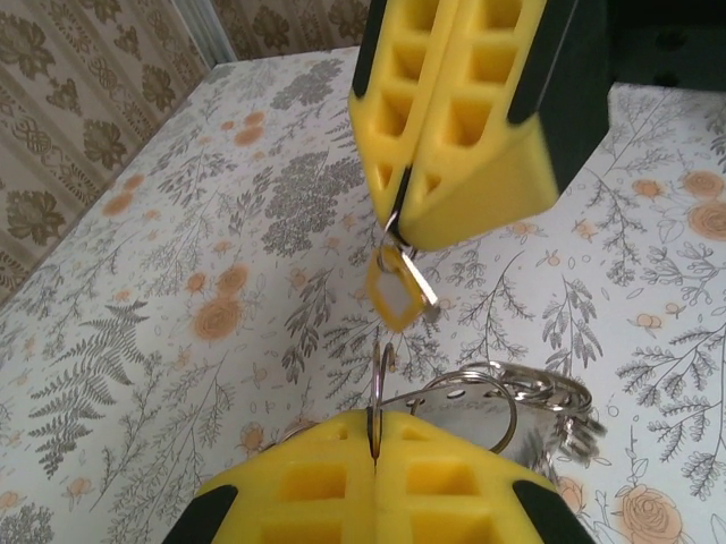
What distance separates the yellow-headed key at (390,298) from the camera?
Options: 22.6 cm | 11.5 cm
=> 11.5 cm
I want to know how far the point at (560,343) is from the camera.
Options: 15.8 cm | 54.1 cm | 29.2 cm
=> 29.2 cm
Range to the point at (617,436)?
Options: 24.9 cm | 15.5 cm
=> 24.9 cm
How much farther from the camera is the point at (64,22) than the point at (95,321)?
Options: 13.2 cm | 6.6 cm | 1.6 cm | 3.3 cm
=> 13.2 cm
Which has more distance from the camera: the point at (90,211) or the point at (153,329)?
Options: the point at (90,211) | the point at (153,329)
=> the point at (90,211)
does the camera sit more than 40 cm from the point at (587,419)
Options: No | Yes
=> No
